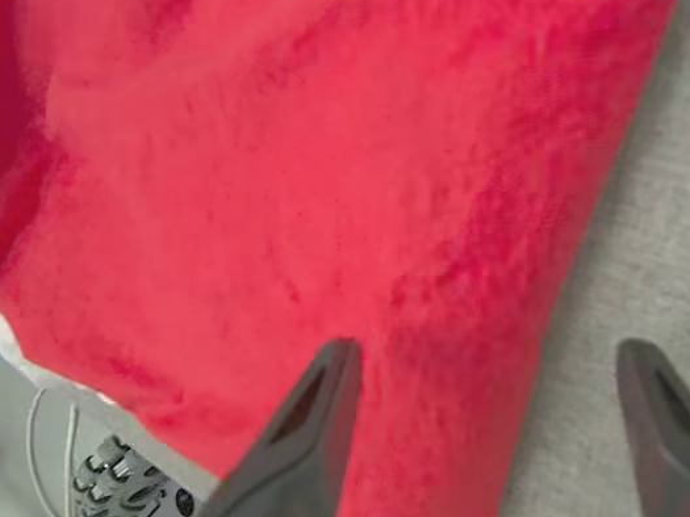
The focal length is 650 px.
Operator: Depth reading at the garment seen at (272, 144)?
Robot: It's roughly 161 mm from the lens.
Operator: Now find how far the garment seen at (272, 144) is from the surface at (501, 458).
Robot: Straight line: 91 mm.
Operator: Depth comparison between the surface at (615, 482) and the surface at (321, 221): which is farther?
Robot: The surface at (321, 221) is deeper.
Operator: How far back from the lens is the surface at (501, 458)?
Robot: 138 mm, roughly.
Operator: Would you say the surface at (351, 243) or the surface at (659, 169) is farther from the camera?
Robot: The surface at (351, 243) is the farther one.
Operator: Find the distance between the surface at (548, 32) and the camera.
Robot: It's roughly 112 mm from the lens.
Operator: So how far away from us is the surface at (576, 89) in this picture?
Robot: Looks like 112 mm.
